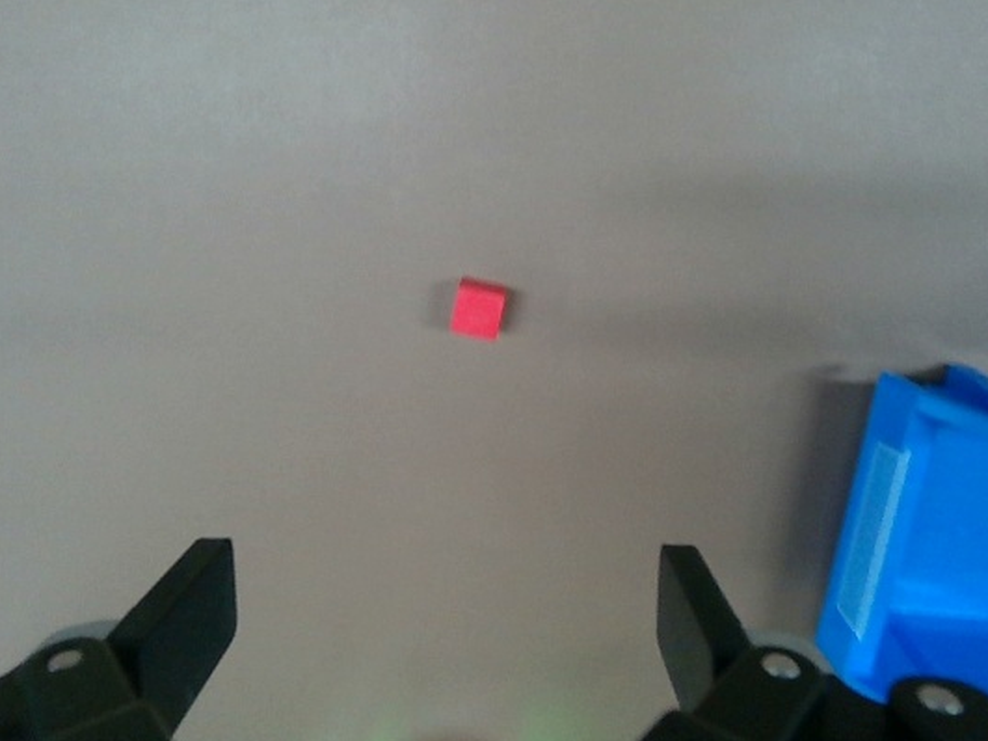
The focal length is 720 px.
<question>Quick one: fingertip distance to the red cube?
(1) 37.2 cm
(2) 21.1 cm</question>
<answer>1</answer>
